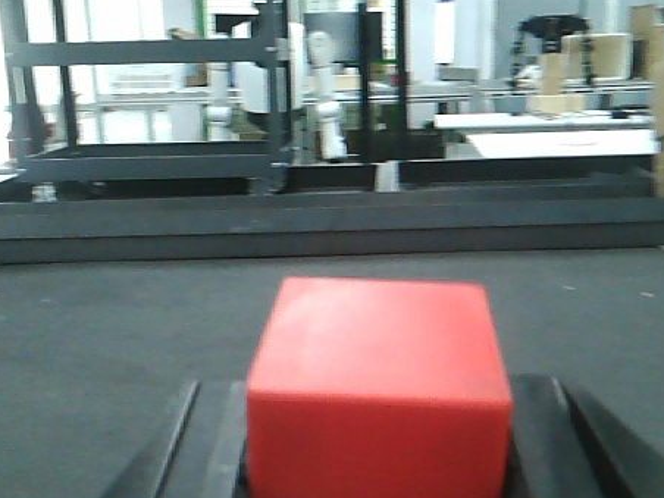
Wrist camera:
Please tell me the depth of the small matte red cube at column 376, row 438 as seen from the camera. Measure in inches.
roughly 3.5 in
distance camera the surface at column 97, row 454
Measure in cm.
roughly 63.6 cm
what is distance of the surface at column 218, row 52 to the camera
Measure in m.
roughly 1.833 m
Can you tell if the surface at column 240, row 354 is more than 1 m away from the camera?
nope
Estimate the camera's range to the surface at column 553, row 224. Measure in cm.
roughly 110.8 cm
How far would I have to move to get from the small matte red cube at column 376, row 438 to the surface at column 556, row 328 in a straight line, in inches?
roughly 31.0 in
